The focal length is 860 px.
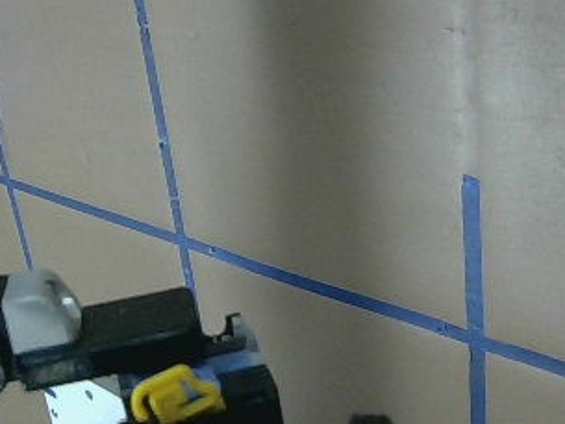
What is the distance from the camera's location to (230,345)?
177 millimetres

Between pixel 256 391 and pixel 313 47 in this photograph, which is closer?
pixel 256 391

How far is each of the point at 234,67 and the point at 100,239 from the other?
25.9cm

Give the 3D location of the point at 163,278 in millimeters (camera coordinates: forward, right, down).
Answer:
(688, -95, 54)

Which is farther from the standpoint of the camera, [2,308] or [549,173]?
[549,173]

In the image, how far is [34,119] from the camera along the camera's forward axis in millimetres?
715

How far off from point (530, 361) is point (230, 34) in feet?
0.833

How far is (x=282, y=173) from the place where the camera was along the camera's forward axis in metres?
0.546

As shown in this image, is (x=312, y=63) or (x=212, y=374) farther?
(x=312, y=63)

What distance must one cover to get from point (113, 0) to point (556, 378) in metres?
0.365

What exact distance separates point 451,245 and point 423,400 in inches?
4.78

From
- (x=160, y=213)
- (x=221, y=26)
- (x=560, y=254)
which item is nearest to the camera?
(x=560, y=254)

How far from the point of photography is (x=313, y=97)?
19.69 inches

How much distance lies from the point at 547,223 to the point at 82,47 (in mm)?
360

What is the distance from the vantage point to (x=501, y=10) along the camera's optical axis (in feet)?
1.324

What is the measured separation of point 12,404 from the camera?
103.9cm

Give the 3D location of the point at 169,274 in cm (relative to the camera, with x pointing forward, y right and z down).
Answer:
(68.1, -9.0, 5.0)

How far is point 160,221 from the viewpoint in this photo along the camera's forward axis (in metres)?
0.658

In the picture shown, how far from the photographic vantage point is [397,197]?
494 mm

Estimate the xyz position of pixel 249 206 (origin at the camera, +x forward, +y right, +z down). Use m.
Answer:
(0.581, -0.023, -0.004)

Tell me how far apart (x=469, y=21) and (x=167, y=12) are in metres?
0.215

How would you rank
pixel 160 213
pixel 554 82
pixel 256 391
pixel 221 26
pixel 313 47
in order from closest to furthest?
pixel 256 391 → pixel 554 82 → pixel 313 47 → pixel 221 26 → pixel 160 213

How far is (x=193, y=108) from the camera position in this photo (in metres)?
0.574
